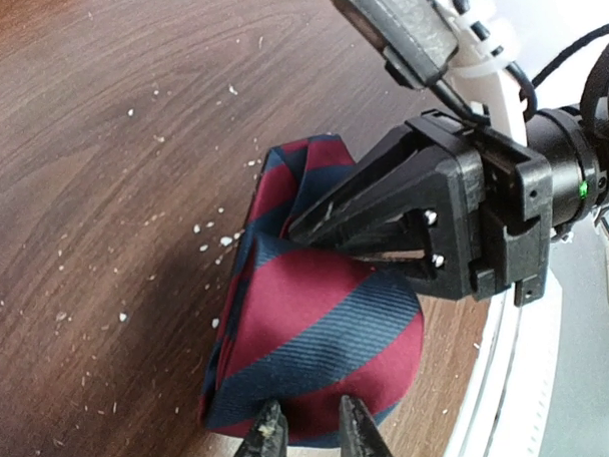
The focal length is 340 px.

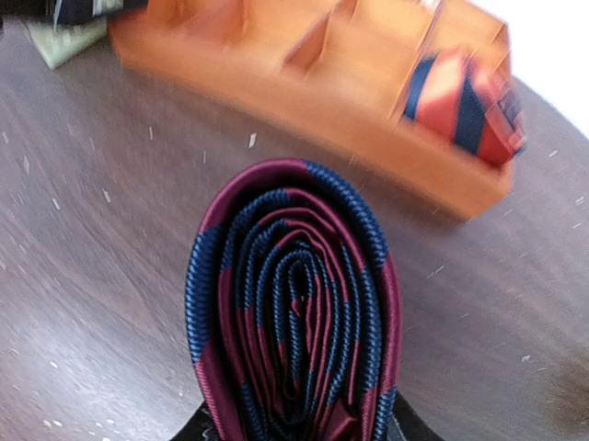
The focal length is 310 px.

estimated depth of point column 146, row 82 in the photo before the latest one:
17 centimeters
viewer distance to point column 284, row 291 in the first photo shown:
9 centimeters
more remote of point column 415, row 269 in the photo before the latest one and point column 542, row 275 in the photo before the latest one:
point column 415, row 269 in the photo before the latest one
